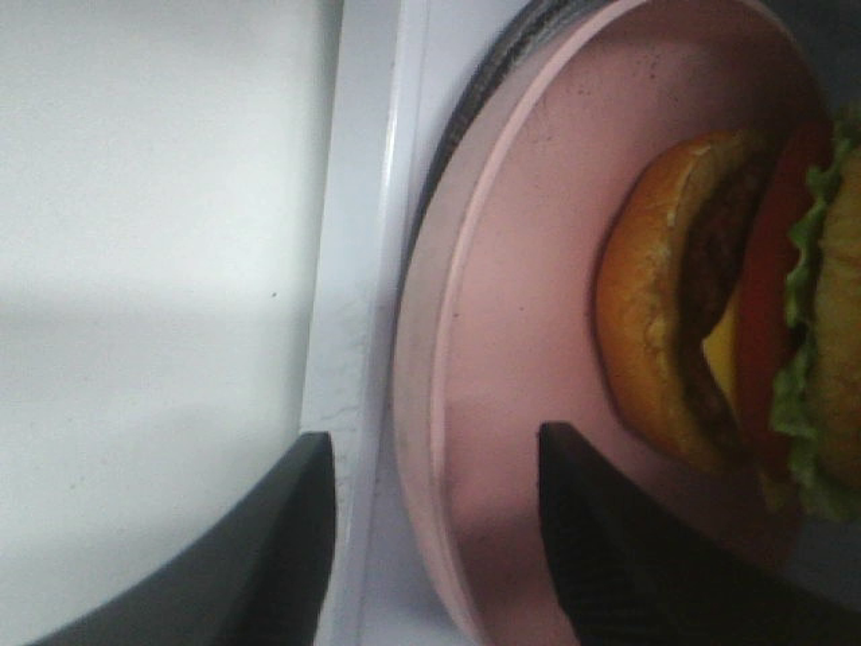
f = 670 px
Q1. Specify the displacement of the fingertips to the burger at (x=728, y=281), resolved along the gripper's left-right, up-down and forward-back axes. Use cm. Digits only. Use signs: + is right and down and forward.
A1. [7.5, -1.6, 5.5]

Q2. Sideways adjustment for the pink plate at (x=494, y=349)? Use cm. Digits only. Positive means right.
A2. 1.8

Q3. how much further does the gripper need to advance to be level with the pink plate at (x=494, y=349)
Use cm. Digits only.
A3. 6.0

